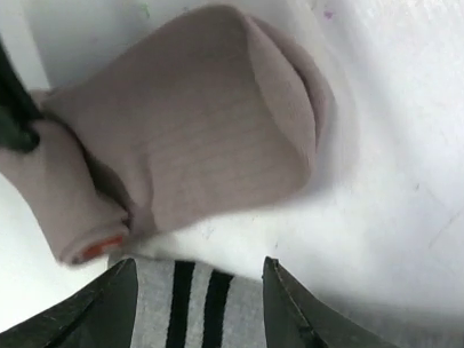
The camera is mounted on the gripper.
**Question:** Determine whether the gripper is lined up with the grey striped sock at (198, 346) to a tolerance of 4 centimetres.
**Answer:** No.

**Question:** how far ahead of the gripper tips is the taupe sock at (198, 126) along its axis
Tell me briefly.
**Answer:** Something like 7.1 centimetres.

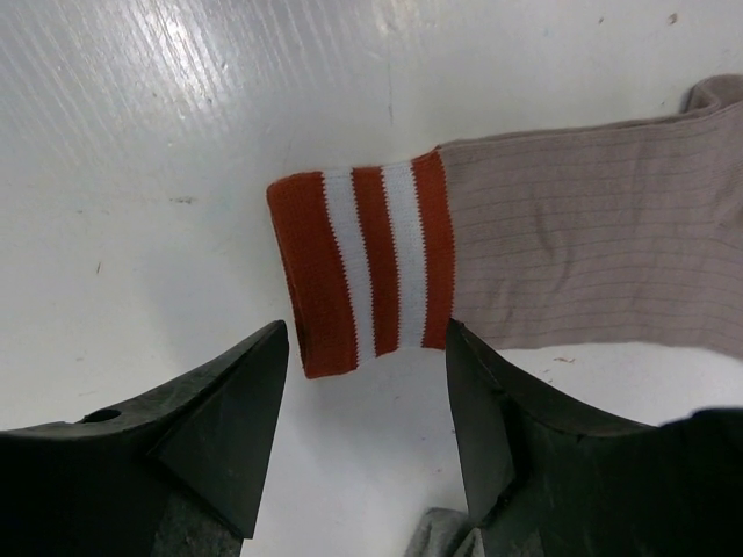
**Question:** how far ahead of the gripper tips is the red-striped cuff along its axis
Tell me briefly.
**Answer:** Something like 2.6 centimetres.

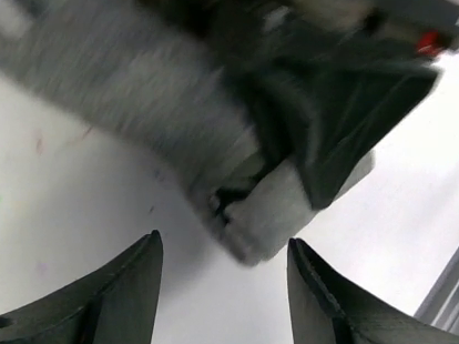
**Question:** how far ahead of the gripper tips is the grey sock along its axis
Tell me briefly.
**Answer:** Something like 8.2 centimetres.

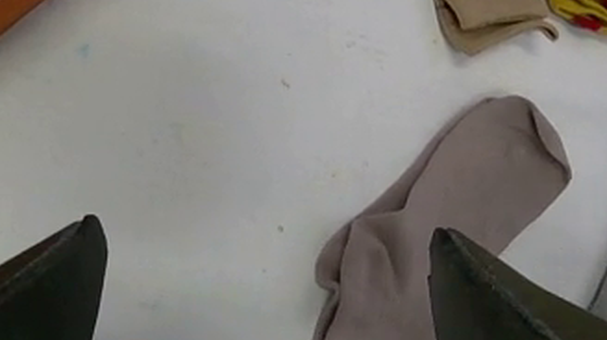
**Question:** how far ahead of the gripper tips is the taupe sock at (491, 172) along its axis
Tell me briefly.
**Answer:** Something like 18.9 centimetres.

